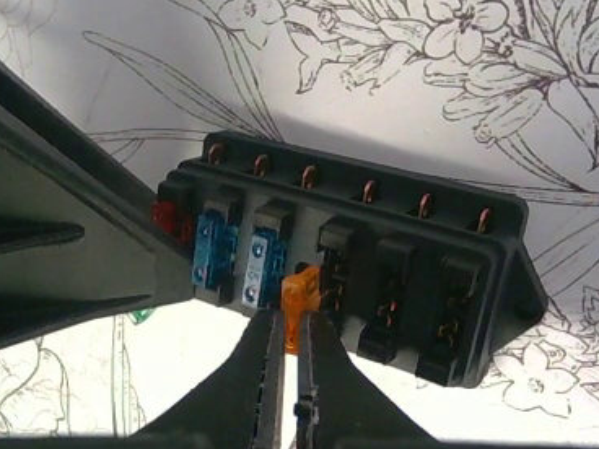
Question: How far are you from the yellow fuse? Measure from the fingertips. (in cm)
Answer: 1.1 centimeters.

